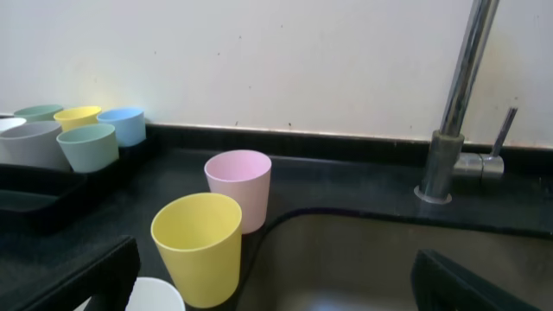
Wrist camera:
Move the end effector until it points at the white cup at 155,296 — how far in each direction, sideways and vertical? left by 11.2cm, then down by 16.0cm
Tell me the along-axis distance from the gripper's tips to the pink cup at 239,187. 18.2cm
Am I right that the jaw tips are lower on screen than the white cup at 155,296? no
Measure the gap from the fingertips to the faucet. 33.2cm
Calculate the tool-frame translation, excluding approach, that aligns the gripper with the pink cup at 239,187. left by 4.2cm, then down by 9.4cm
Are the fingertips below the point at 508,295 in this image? no
